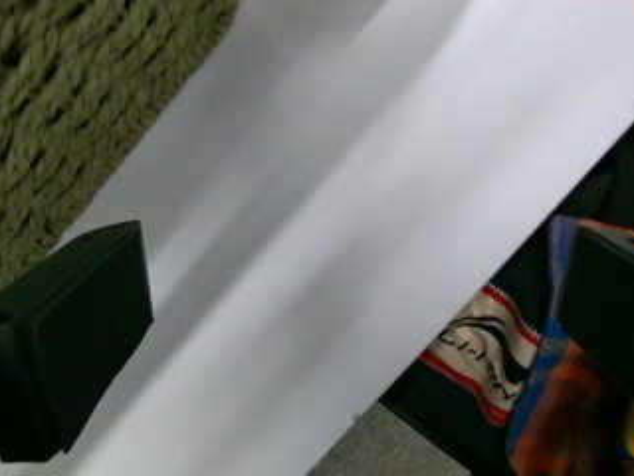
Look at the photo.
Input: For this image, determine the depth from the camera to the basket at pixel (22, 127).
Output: 10.5 centimeters
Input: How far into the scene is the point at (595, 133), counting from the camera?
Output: 15.8 centimeters
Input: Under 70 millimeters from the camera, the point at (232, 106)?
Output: no
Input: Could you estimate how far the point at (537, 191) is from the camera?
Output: 16.1 centimeters
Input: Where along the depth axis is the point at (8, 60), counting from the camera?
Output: 8.9 centimeters
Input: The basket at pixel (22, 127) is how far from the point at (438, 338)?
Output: 22.5 centimeters
